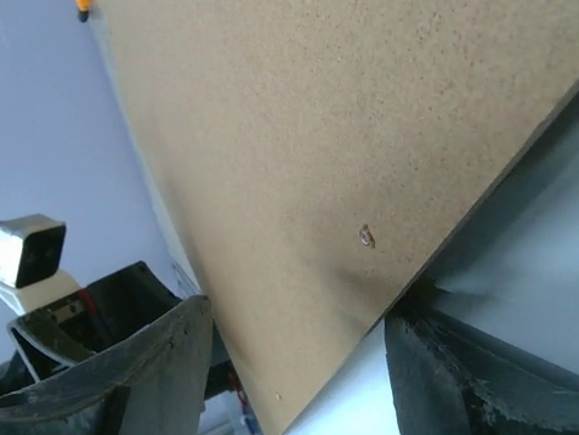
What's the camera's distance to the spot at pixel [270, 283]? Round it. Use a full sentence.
Along the camera's viewing axis, the spot at pixel [270, 283] is 23 cm out.
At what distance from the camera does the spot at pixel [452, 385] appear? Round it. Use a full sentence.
The depth of the spot at pixel [452, 385] is 8 cm.
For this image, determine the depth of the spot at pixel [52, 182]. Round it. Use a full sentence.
The camera is separated from the spot at pixel [52, 182] by 77 cm.
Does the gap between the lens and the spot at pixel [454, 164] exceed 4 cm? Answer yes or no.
yes
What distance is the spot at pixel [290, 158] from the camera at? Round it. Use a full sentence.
The spot at pixel [290, 158] appears at a camera distance of 15 cm.
